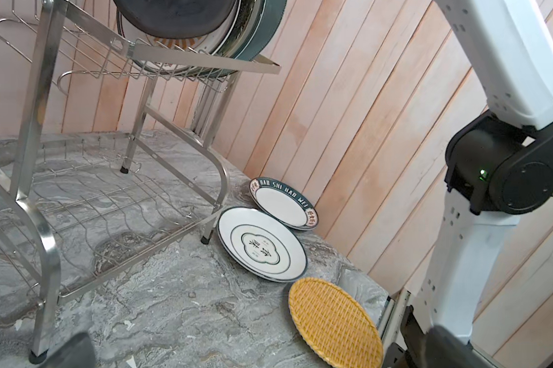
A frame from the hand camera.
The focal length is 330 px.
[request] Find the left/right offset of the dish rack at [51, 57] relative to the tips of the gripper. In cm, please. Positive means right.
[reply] -16.6
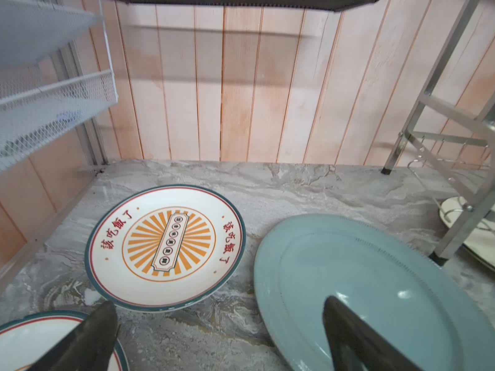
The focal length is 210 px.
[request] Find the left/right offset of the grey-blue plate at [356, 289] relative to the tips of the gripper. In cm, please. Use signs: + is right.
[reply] +16.1
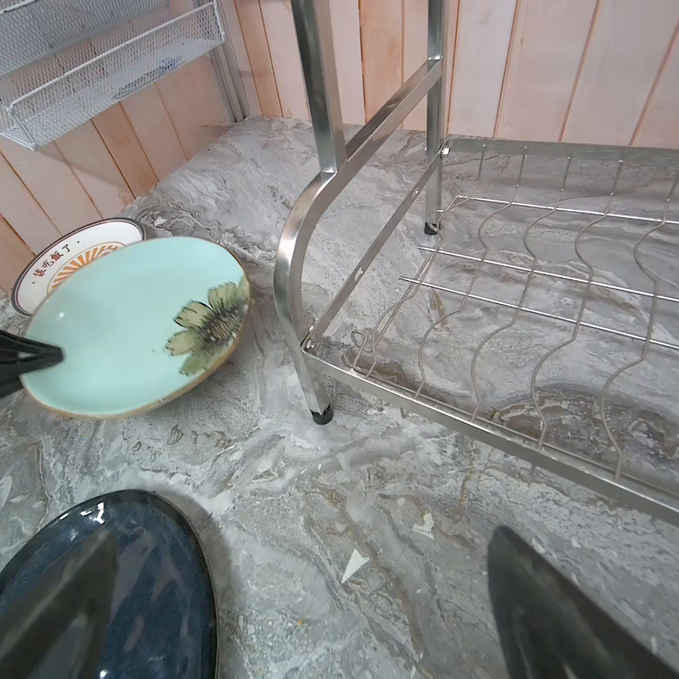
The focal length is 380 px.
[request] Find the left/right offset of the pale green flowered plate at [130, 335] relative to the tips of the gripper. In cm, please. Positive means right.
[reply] -15.6
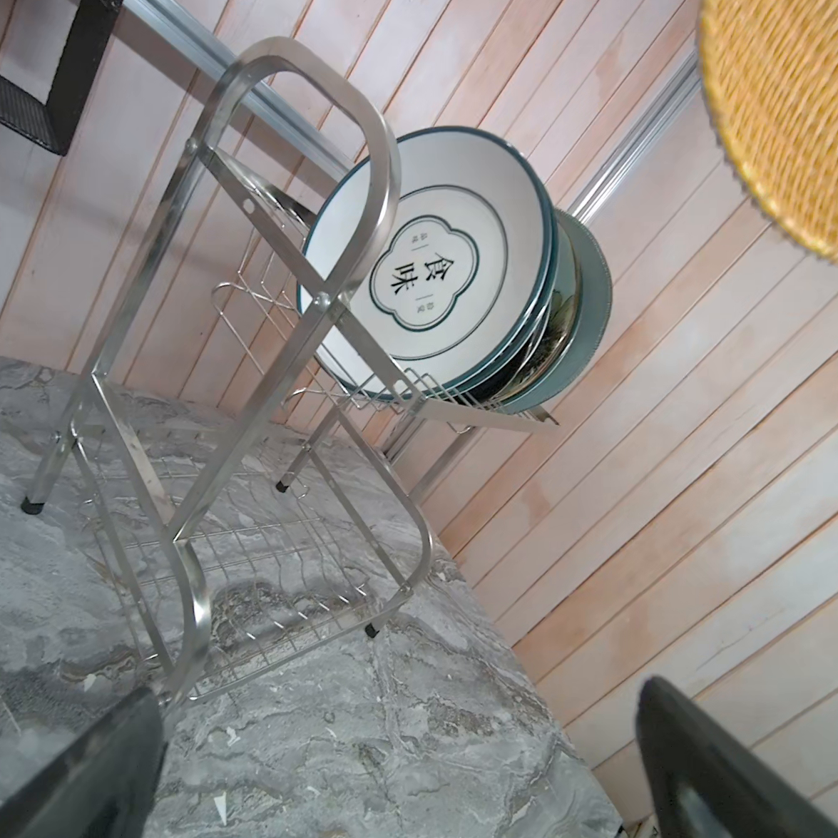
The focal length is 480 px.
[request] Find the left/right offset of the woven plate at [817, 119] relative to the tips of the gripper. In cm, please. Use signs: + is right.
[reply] +23.2
